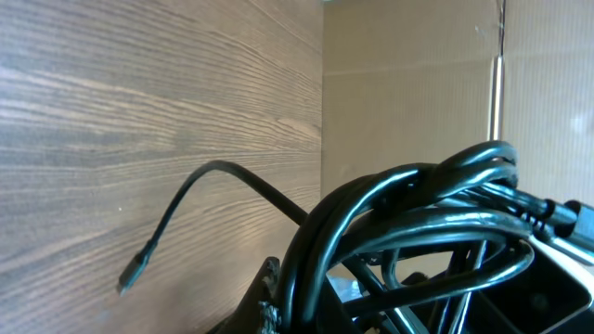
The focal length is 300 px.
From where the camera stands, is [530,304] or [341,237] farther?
[530,304]

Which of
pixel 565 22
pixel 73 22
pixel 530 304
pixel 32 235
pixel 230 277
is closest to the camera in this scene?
pixel 530 304

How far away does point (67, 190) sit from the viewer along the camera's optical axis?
0.986ft

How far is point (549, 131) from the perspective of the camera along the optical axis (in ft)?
2.146

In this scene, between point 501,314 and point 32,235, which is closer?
point 501,314

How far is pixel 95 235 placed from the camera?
12.83 inches

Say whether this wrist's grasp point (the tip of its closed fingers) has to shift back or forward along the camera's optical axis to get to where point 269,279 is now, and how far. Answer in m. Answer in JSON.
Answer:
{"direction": "back", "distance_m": 0.019}

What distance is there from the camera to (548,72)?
0.650 meters

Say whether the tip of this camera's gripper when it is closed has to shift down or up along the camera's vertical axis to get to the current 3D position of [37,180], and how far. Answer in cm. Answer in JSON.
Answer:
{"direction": "up", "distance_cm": 2.2}

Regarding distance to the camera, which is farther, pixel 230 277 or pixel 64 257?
pixel 230 277

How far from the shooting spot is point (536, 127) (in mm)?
664

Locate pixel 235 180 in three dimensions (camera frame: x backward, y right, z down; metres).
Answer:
(-0.539, -0.112, 0.023)

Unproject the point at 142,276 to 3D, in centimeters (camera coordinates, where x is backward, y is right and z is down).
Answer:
(-38.0, -19.7, 13.9)

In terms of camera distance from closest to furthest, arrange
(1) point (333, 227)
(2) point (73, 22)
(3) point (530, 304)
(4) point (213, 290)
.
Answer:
1. (1) point (333, 227)
2. (3) point (530, 304)
3. (2) point (73, 22)
4. (4) point (213, 290)

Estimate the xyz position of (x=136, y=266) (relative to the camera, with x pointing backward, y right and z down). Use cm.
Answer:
(-37.0, -19.9, 12.3)

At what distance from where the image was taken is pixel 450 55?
736 mm

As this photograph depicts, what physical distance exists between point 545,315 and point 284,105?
0.603 metres

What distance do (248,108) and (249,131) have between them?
43 mm

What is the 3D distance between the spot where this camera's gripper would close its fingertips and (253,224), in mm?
518

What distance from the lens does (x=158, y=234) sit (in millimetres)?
386

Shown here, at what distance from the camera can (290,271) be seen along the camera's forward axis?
2.98 inches

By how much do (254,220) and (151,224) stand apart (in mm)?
236

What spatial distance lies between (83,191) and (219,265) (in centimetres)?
25.8

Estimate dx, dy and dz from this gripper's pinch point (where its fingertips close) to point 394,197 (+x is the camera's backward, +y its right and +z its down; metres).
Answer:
(-0.003, 0.033, -0.024)

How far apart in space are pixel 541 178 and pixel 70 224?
85.5 centimetres

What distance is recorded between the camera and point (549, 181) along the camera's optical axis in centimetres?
65.8

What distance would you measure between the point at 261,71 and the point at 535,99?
1.989 feet
